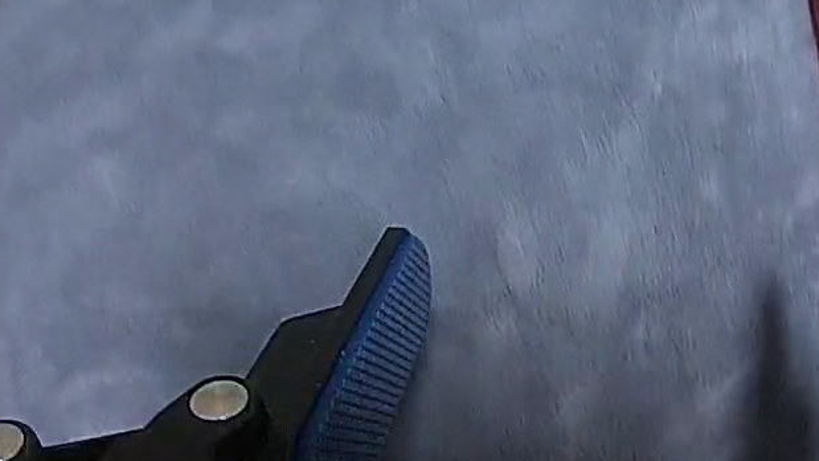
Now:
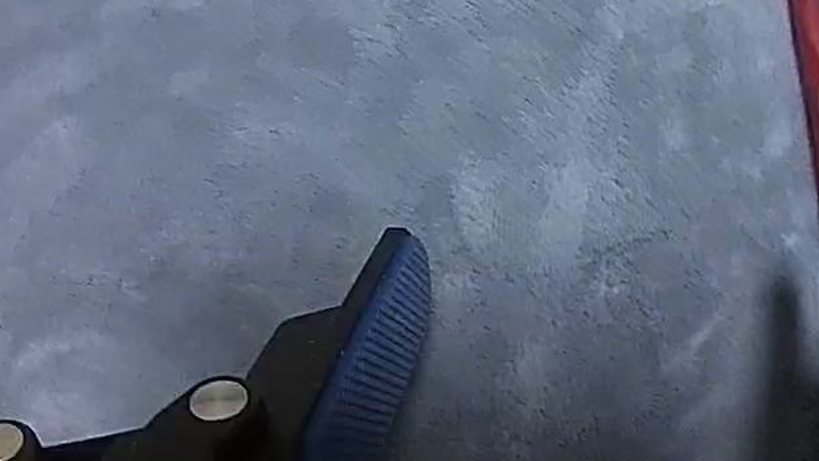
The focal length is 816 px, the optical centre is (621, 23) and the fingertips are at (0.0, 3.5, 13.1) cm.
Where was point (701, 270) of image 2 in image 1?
[735, 316]
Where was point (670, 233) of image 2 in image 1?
[705, 281]
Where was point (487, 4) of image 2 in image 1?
[529, 56]
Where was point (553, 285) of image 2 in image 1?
[594, 329]
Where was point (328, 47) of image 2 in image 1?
[374, 95]
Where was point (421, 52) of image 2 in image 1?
[464, 102]
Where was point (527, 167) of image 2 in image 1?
[568, 216]
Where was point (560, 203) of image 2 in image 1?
[600, 251]
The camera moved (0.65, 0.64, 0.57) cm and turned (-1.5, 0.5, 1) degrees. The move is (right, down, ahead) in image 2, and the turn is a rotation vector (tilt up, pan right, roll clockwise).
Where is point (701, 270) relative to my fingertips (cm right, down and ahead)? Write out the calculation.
In image 1: (735, 316)
Lens distortion: too large to triangulate
Estimated depth ≈ 14.0 cm
Right of the camera ≈ 1.4 cm
Down from the camera ≈ 4.4 cm
From the fingertips = (right, down, depth) - fingertips = (1.4, 4.4, 14.0) - (0.0, 3.5, 13.1) = (1.4, 0.9, 0.9) cm
If I closed now, would that point be between the fingertips? maybe
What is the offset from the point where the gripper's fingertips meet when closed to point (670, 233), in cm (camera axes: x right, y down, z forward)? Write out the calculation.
In image 1: (705, 281)
Lens distortion: too large to triangulate
Estimated depth ≈ 14.3 cm
Right of the camera = (x - centre x) * depth / focal length = (670 - 621) * 14.3 / 816 = 0.9 cm
Down from the camera = (y - centre y) * depth / focal length = (233 - 23) * 14.3 / 816 = 3.7 cm
From the fingertips = (right, down, depth) - fingertips = (0.9, 3.7, 14.3) - (0.0, 3.5, 13.1) = (0.9, 0.2, 1.2) cm
If I closed now, would that point be between the fingertips? maybe
